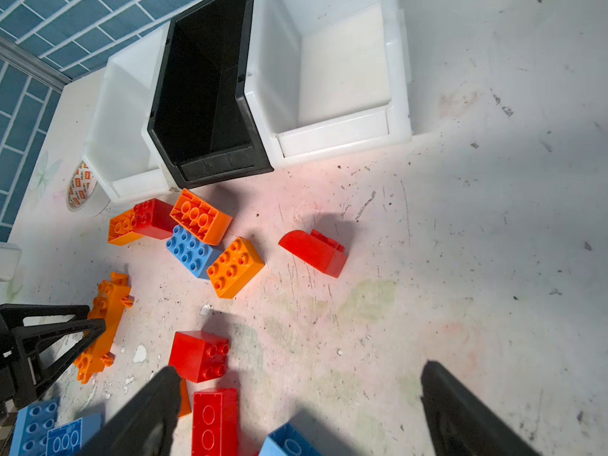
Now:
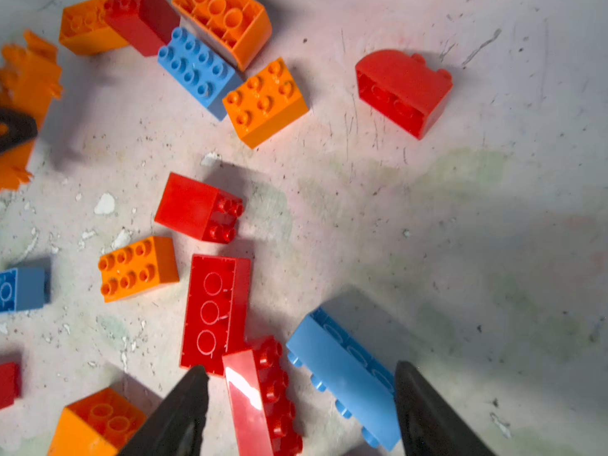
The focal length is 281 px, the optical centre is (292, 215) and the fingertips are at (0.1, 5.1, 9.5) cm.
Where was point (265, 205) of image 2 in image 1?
[243, 341]
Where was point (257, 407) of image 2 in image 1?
out of view
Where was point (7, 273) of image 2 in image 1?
[75, 422]
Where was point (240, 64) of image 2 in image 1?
[214, 244]
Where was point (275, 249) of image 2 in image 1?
[253, 376]
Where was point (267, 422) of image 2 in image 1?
out of view
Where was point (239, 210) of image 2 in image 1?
[225, 349]
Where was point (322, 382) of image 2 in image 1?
out of view
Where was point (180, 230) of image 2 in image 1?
[183, 376]
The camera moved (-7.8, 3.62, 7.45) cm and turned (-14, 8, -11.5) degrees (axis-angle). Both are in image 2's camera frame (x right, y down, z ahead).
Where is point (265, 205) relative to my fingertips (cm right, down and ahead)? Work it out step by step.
Same point in image 1: (243, 341)
Lens distortion: small
With the camera's turn undone = (243, 341) rotated by (14, -8, 11.5) degrees = (189, 253)
Shift in x = 189 − 265 = -76 px
Pixels from centre = 189 − 292 = -103 px
Depth = (focal length × move right − pixels from centre × move ahead) ÷ shift = (281 × (-7.8) − (-103) × 7.45) ÷ (-76) = (-2191.8 − (-767.35)) ÷ (-76) = -1424.45 ÷ (-76) = 18.7 cm
Right of the camera = (x − centre x) × depth ÷ focal length = (265 − 292) × 18.7 ÷ 281 = -1.8 cm
Down from the camera = (y − centre y) × depth ÷ focal length = (205 − 215) × 18.7 ÷ 281 = -0.7 cm
Offset = (right, down, depth) − fingertips = (-1.8, -0.7, 18.7) − (0.1, 5.1, 9.5) = (-1.9, -5.8, 9.2) cm
Between the fingers? no
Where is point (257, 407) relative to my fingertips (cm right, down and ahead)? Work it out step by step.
Same point in image 1: out of view, so can't triangulate
Estimated depth ≈ 14.7 cm
Right of the camera ≈ -1.9 cm
Down from the camera ≈ 9.4 cm
Offset = (right, down, depth) − fingertips = (-1.9, 9.4, 14.7) − (0.1, 5.1, 9.5) = (-2.0, 4.3, 5.2) cm
Between the fingers? no
